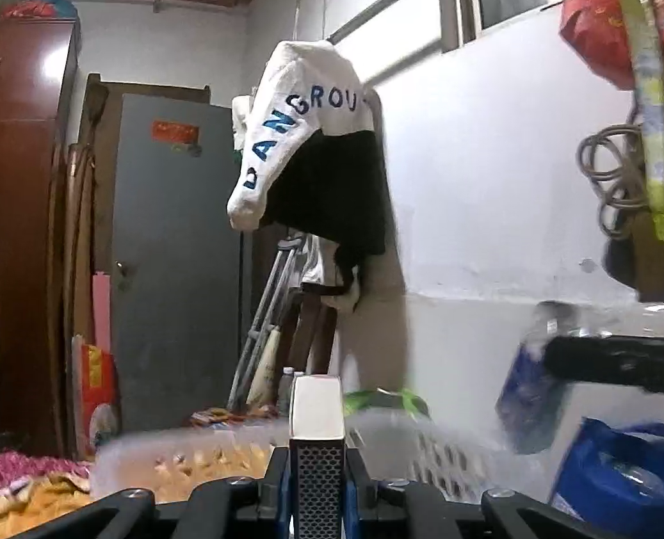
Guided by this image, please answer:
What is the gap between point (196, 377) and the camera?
2.58 meters

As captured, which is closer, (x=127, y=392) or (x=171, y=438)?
(x=171, y=438)

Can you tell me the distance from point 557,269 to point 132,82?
8.761 feet

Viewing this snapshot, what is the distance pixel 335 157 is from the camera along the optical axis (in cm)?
138.4

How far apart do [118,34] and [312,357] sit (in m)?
2.42

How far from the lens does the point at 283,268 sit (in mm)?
1945

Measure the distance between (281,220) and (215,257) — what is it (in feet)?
4.84

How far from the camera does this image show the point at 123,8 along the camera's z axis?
2.58m

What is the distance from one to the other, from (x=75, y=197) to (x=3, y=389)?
3.567ft

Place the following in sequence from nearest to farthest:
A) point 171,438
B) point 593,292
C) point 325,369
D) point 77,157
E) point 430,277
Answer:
point 171,438 < point 593,292 < point 430,277 < point 325,369 < point 77,157

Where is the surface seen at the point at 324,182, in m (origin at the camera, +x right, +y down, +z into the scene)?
(-0.021, -0.248, 1.338)

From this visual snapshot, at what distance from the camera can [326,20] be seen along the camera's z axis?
1.89 metres

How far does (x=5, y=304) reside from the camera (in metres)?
1.84

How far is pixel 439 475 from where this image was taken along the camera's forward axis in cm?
36.0

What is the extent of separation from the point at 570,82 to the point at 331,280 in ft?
2.94

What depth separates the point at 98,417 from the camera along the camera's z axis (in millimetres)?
2162

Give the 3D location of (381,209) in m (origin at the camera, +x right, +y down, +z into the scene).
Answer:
(0.148, -0.183, 1.436)

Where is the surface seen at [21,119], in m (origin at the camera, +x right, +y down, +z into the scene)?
(-1.466, -0.796, 1.878)

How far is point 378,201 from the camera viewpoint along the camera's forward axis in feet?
4.71

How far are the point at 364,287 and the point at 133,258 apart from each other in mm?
1489

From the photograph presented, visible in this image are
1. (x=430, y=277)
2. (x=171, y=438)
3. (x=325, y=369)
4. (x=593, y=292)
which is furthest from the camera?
(x=325, y=369)

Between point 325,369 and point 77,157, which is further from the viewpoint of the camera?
point 77,157

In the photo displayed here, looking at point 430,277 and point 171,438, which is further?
point 430,277
